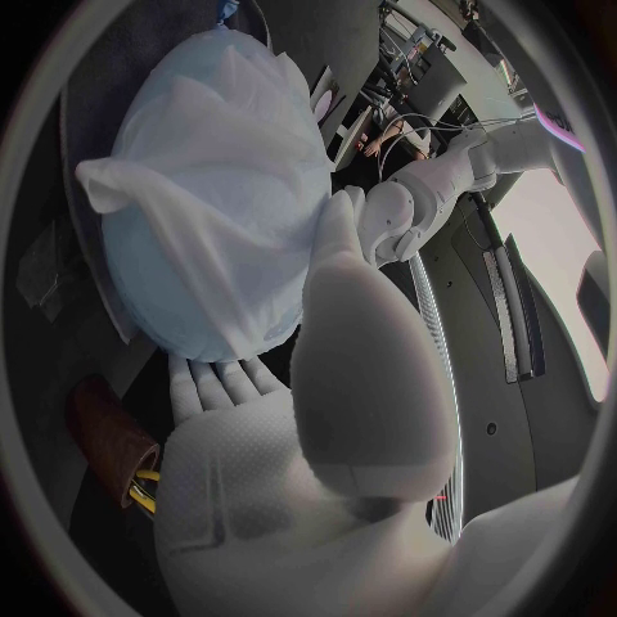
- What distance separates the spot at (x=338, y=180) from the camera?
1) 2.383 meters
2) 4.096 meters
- 1) 2.383 meters
